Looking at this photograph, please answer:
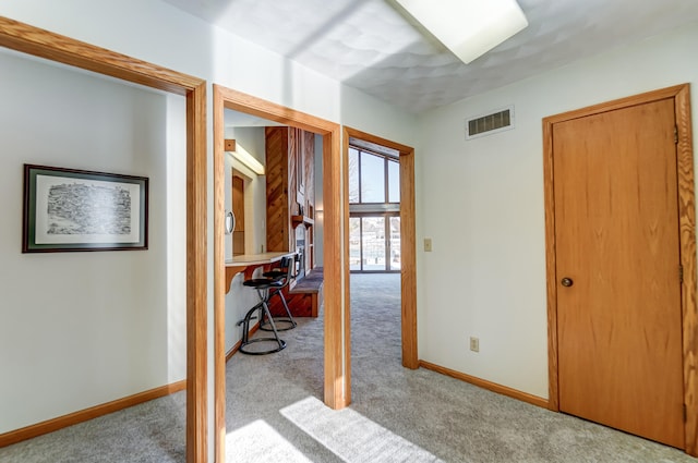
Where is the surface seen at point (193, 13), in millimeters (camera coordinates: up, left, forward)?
(1107, 789, 1564)

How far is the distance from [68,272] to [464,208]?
119 inches

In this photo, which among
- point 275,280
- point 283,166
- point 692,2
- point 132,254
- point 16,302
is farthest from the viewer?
point 283,166

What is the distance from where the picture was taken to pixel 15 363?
1894 millimetres

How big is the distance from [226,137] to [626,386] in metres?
3.93

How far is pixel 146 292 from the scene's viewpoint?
2416 mm

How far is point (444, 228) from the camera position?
2.85m

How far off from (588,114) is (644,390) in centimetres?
175

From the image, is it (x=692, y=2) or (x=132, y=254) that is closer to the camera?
(x=692, y=2)

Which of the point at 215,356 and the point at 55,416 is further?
the point at 55,416

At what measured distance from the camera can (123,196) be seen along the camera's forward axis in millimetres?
2338

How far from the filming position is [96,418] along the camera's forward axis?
2123mm

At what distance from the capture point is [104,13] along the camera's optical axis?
1.31m

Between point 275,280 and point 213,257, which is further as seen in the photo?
point 275,280

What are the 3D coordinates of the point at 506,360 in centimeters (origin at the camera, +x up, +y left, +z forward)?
(-101, -124, 243)

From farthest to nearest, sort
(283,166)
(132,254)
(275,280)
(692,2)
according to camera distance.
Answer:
(283,166)
(275,280)
(132,254)
(692,2)

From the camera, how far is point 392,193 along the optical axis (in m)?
11.5

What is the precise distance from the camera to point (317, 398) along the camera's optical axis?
94.2 inches

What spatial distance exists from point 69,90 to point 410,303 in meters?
3.10

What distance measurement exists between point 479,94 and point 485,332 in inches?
78.5

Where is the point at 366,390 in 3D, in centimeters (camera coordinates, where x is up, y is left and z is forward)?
(-129, -15, 250)

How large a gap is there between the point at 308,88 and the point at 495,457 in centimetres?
252

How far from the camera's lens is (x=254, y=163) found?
4160 millimetres
